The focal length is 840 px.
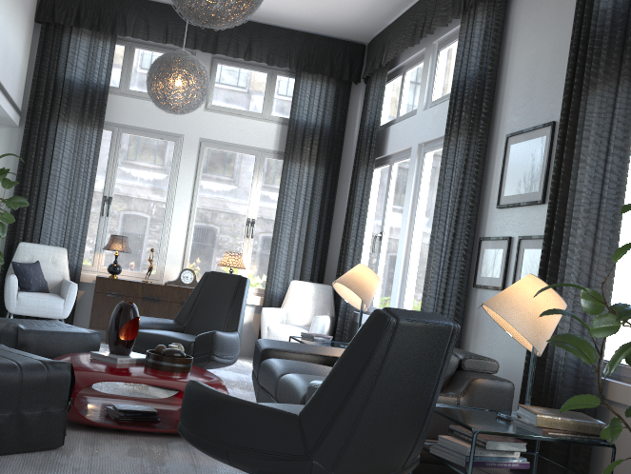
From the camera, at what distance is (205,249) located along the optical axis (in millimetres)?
8365

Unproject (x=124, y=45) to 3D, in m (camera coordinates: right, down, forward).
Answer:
(-1.86, -1.86, 8.20)

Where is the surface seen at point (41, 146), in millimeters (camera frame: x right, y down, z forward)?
(-2565, -850, 7861)

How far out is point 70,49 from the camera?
7.94 meters

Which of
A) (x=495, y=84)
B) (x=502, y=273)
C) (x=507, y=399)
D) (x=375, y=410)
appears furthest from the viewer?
(x=495, y=84)

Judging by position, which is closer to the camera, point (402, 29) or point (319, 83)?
point (402, 29)

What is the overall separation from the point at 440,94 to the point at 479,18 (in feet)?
3.48

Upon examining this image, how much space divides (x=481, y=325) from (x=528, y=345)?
63.9 inches

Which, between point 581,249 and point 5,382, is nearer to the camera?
point 5,382

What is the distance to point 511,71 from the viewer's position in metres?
5.42

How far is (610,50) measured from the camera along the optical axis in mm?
4074

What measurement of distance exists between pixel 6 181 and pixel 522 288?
521 cm

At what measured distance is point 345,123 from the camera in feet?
28.2

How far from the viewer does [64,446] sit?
11.8 ft

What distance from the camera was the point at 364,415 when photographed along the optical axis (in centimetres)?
272

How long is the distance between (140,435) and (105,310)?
3763mm

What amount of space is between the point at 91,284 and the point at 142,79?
2054 millimetres

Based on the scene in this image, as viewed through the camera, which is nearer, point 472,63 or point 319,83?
point 472,63

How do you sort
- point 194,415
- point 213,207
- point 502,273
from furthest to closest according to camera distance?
1. point 213,207
2. point 502,273
3. point 194,415

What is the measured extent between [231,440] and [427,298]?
3219 millimetres

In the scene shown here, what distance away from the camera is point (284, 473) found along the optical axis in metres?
2.75

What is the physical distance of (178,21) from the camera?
8.15 meters

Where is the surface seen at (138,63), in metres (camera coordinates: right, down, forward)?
(-1.73, -1.70, 8.24)
